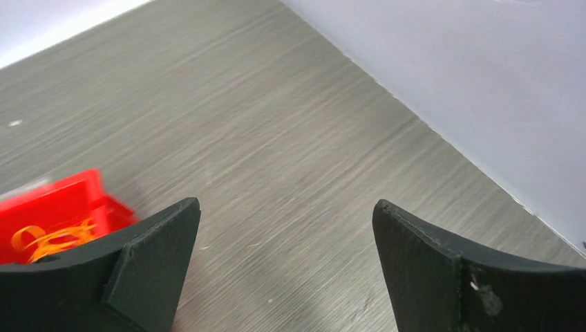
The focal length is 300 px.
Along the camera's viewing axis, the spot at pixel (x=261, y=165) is 33.2cm out.
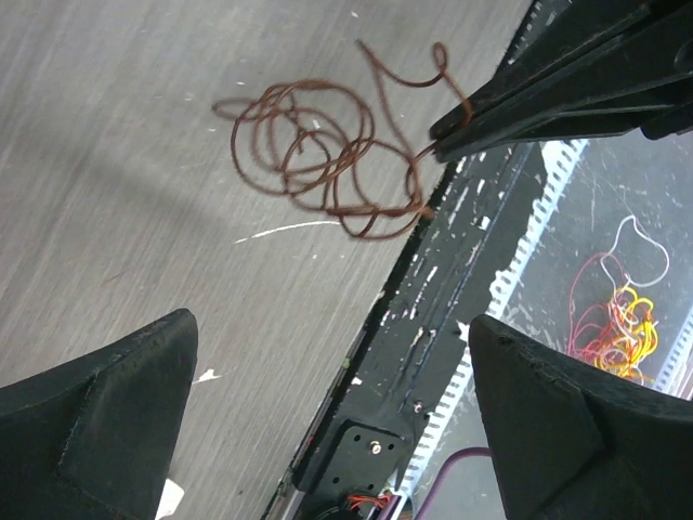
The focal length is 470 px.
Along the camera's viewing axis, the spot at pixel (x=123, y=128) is 26.8cm out.
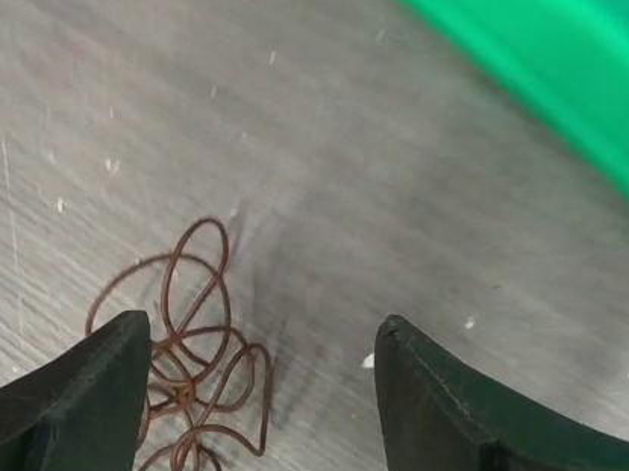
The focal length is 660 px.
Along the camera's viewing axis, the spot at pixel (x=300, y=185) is 20.0cm out.
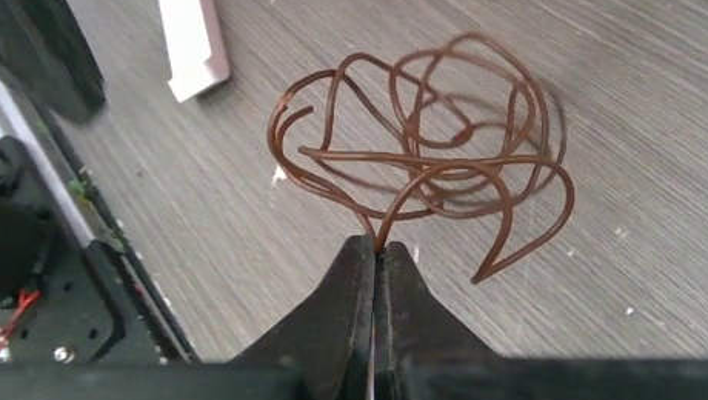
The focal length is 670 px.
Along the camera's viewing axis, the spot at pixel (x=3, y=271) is 39.8cm out.
